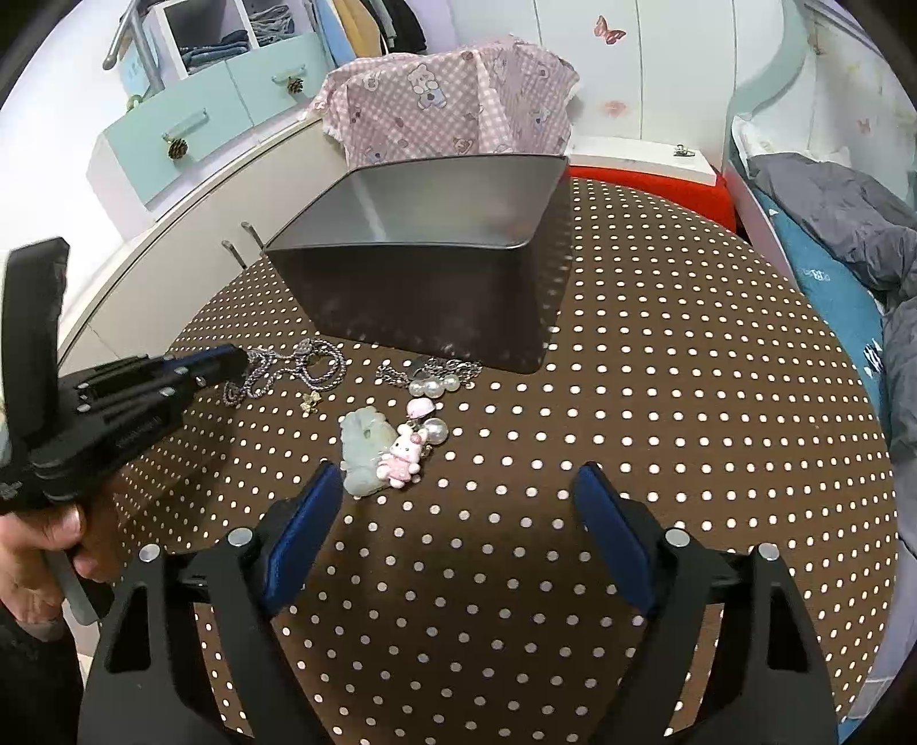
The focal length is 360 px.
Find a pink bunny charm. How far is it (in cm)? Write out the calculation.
Pixel: (399, 464)
Endpoints: (394, 487), (409, 424)
Size in pixels = sqrt((409 - 394)^2 + (487 - 424)^2) = 65 px
Real size: about 2.6 cm
Depth = focal length * real size / size in pixels = 360 * 2.6 / 65 = 14.4 cm
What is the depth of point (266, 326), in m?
0.233
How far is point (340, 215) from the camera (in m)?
0.161
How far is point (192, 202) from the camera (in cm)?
52.4
